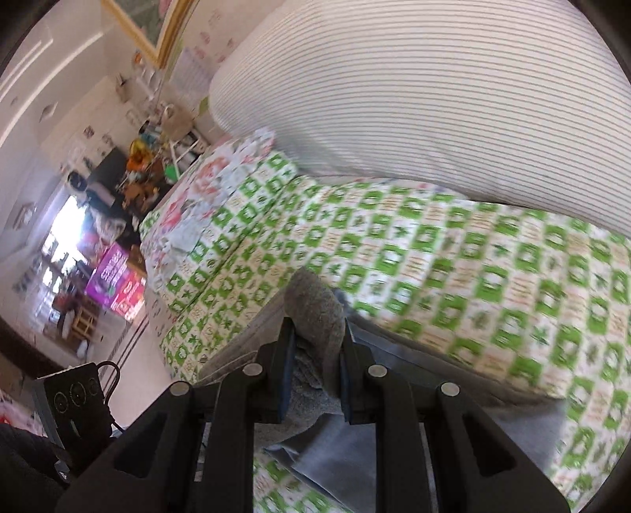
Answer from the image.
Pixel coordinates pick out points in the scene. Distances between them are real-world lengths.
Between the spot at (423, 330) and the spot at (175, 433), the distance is 27.4 cm.
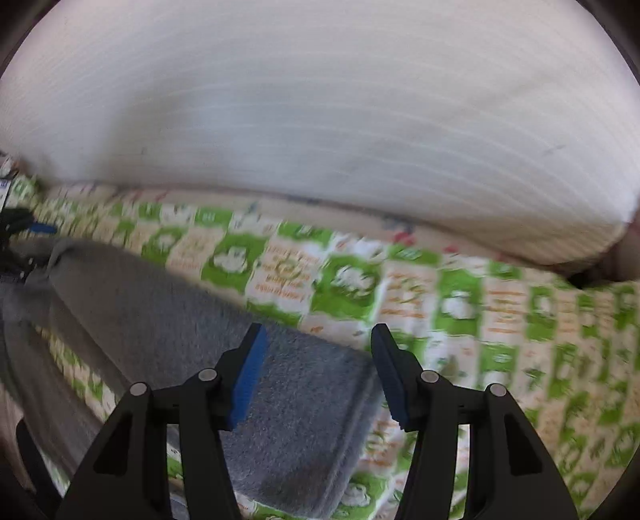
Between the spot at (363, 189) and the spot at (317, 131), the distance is 5.8 cm.
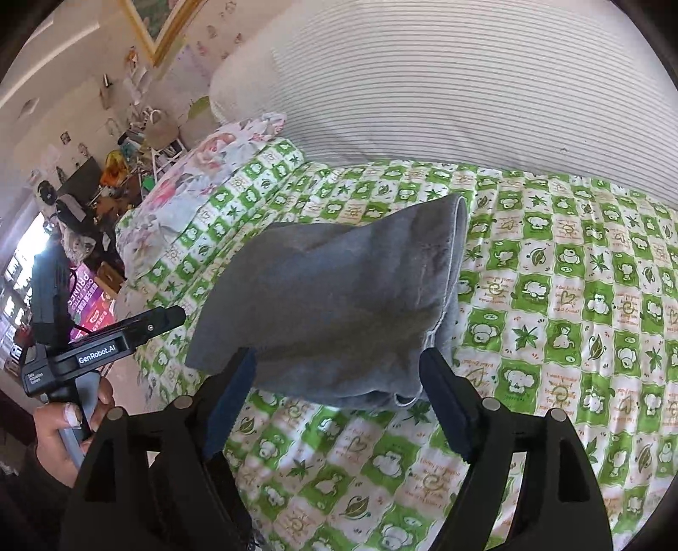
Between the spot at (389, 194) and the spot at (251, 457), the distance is 39.7 cm.
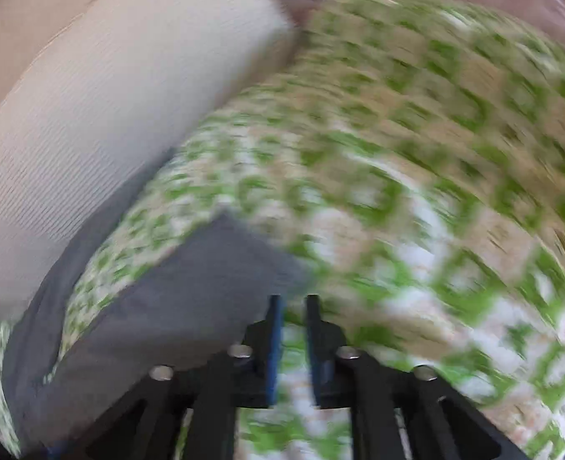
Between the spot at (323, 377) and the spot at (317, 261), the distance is 11.3 cm.
